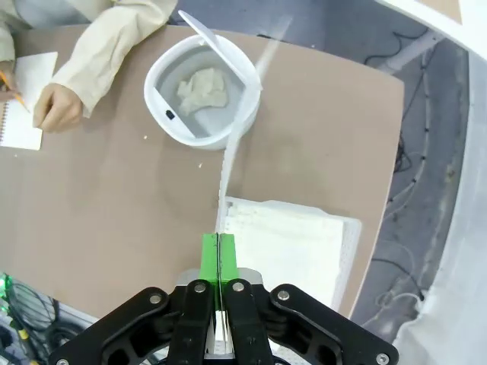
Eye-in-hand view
Q: Would you say the crumpled wad near (202,89) is wider than 16 centimetres? (Y/N)
A: N.
Q: How far is the crumpled wad near (202,89) from me, looking through this camera?
A: 40.7 centimetres.
